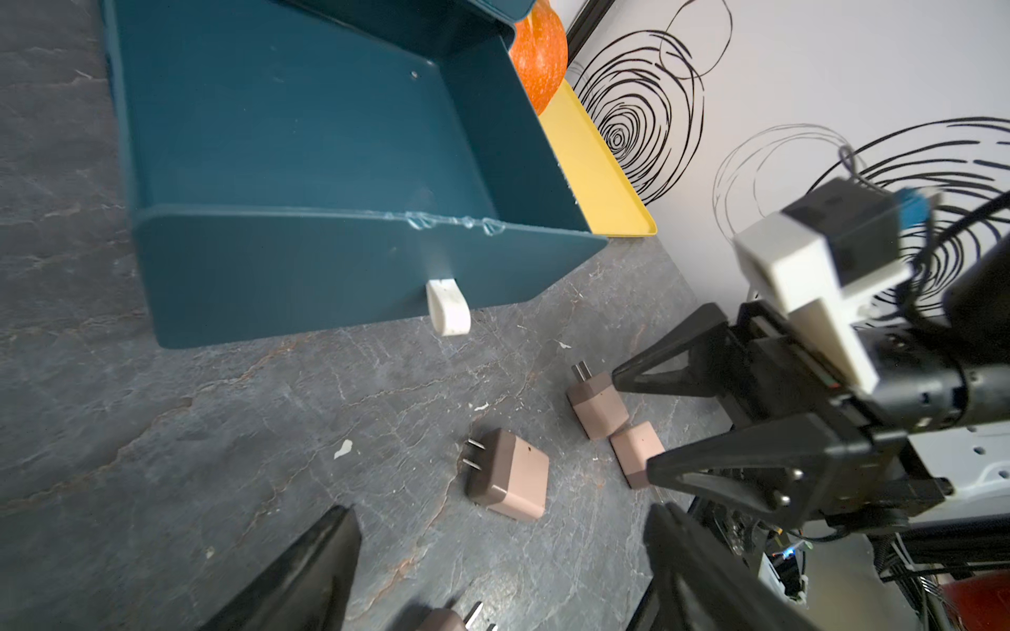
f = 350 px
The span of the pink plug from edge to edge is 0.050 meters.
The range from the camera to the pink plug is 0.218 meters.
